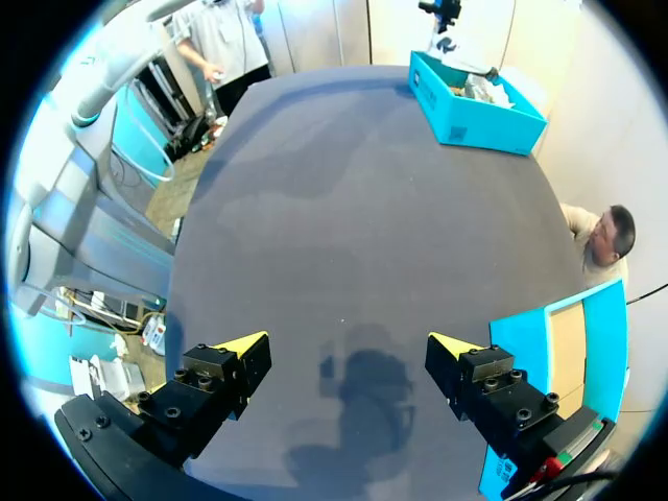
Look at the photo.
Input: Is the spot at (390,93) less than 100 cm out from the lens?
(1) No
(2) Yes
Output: (2)
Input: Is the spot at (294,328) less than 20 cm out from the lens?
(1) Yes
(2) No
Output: (2)
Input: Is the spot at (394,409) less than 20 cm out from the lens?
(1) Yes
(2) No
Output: (2)
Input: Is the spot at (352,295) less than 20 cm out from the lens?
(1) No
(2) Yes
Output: (1)
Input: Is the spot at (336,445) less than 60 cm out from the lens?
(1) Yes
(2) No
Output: (1)
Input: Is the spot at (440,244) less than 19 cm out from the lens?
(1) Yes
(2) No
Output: (2)
